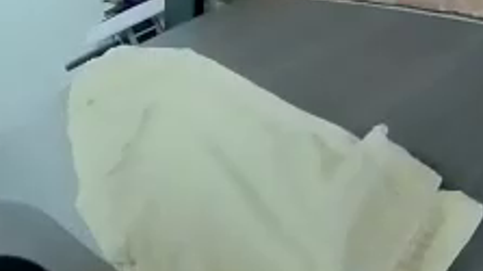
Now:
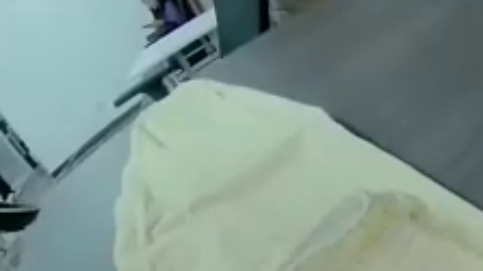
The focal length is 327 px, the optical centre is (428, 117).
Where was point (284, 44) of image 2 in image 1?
[201, 28]
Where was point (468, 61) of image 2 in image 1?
[291, 44]
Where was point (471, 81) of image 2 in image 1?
[282, 55]
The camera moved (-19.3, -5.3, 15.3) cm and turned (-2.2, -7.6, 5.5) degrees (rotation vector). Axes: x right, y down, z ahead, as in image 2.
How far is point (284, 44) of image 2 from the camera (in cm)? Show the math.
Match in image 1: (201, 28)
Lens distortion: too large to triangulate
Estimated depth ≈ 56.4 cm
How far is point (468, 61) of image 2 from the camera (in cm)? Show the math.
Match in image 1: (291, 44)
Lens distortion: too large to triangulate
Estimated depth ≈ 32.7 cm
